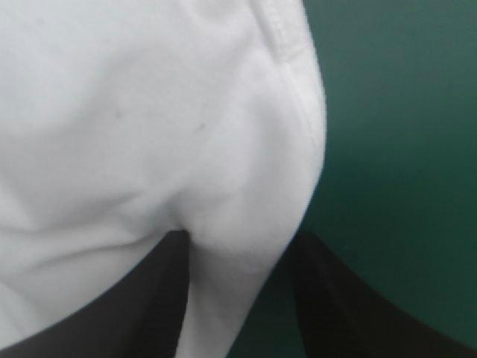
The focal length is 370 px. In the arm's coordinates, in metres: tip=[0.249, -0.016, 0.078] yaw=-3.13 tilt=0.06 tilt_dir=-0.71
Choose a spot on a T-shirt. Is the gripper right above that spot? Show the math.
T-shirt: pixel (149, 112)
Where the gripper would land: (241, 258)
Error right in the image ≈ -0.028 m
Error up in the image ≈ 0.047 m
Image right, in the arm's axes = (cos(yaw), sin(yaw)) = (cos(-3.13), sin(-3.13)) = (-1.000, -0.012)
Image up, in the arm's axes = (-sin(yaw), cos(yaw)) = (0.012, -1.000)
Move = error right × image right + error up × image up = -0.028 × (-1.000, -0.012) + 0.047 × (0.012, -1.000) = (0.029, -0.047) m
Target = tip + move = (0.249, -0.016) + (0.029, -0.047) = (0.278, -0.063) m
Length of the move = √(0.029² + (-0.047)²) = 0.055 m
Lined up (within 0.02 m)? 0.055 ≥ 0.02, so no
